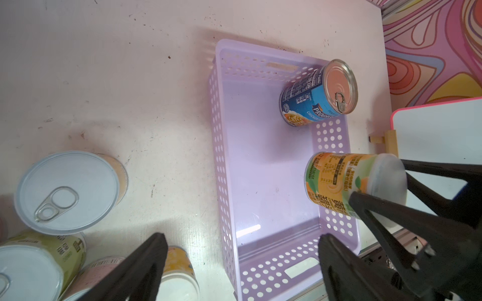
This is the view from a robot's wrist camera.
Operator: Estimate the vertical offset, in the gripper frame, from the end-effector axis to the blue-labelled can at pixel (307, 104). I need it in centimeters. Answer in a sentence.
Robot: In the end effector frame, the vertical misalignment between the approach axis and the blue-labelled can is 1.9 cm up.
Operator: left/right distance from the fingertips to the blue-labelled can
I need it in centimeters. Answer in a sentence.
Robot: In the left-right direction, the blue-labelled can is displaced from the claw by 11.6 cm right.
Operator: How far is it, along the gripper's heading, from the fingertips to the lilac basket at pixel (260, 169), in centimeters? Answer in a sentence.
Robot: Projected onto the approach axis, the distance from the fingertips to the lilac basket comes to 21.0 cm.
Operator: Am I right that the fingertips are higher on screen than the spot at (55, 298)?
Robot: Yes.
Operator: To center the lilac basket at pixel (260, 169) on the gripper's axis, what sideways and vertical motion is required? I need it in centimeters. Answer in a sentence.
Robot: The alignment correction needed for the lilac basket at pixel (260, 169) in the tool frame is 3.8 cm right and 9.3 cm down.
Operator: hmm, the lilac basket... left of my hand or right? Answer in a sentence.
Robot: Compared with the jaws, the lilac basket is off to the right.
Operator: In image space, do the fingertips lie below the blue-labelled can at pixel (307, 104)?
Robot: Yes.
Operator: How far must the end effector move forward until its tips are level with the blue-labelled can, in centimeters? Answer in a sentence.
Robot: In the pointing direction, the distance still to close between the jaws and the blue-labelled can is 23.1 cm.
